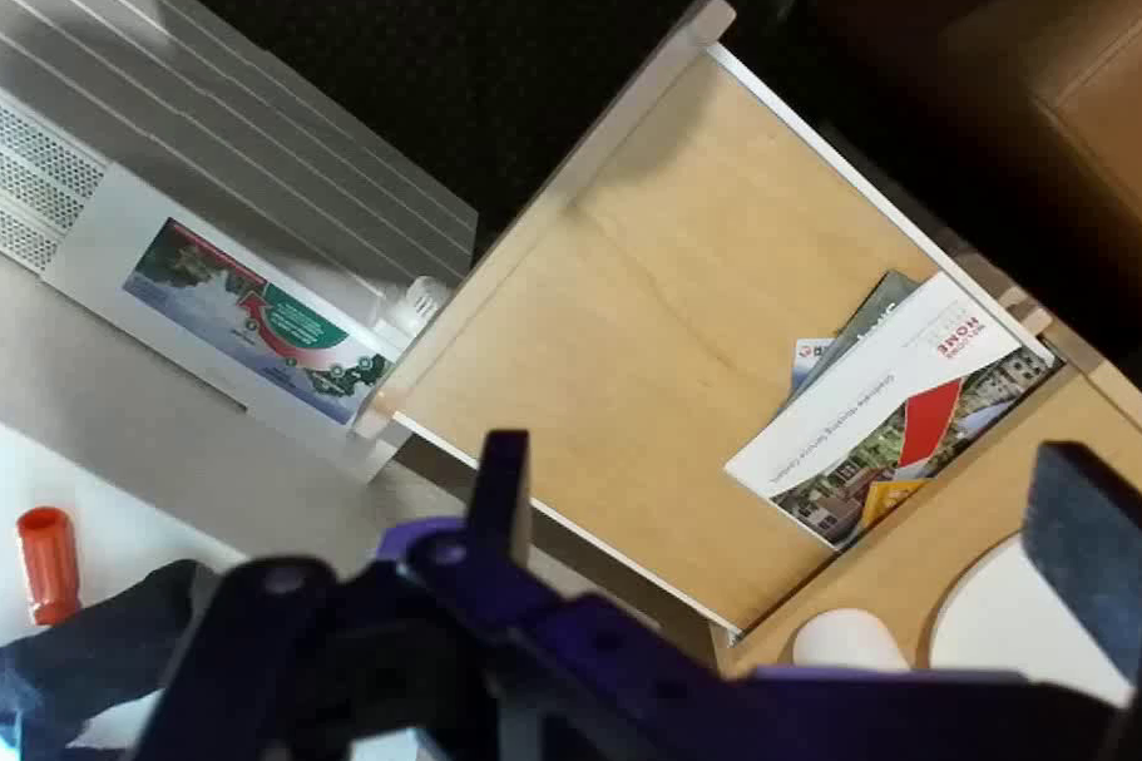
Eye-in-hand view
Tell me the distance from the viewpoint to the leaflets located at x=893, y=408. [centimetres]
~71.1 cm
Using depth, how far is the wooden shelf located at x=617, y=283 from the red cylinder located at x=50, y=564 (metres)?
~0.414 m
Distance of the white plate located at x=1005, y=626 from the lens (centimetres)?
~76.6 cm
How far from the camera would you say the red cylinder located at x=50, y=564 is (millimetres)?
~592 mm
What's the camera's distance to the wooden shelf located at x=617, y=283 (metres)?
~0.655 m
